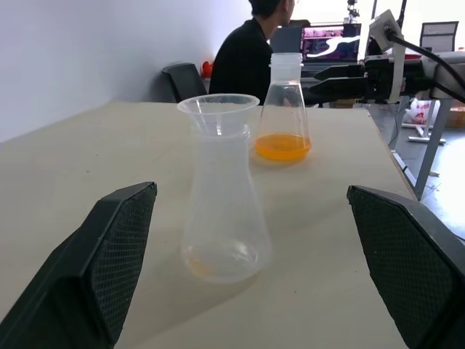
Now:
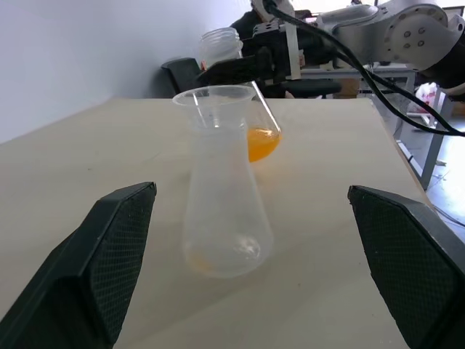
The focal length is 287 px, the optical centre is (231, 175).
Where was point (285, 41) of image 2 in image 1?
moved
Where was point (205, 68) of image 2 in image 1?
moved
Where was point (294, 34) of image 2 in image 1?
moved
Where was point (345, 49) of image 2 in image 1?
moved
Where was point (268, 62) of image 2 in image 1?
moved
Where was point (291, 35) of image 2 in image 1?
moved
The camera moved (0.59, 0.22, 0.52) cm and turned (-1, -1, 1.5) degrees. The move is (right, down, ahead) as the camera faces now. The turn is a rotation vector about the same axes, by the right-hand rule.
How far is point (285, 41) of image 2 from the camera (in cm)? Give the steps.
In image 1: it moved, so can't triangulate
Depth by eye ≈ 27.4 cm
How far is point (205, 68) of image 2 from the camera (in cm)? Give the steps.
In image 1: it moved, so can't triangulate
Depth by eye ≈ 29.0 cm
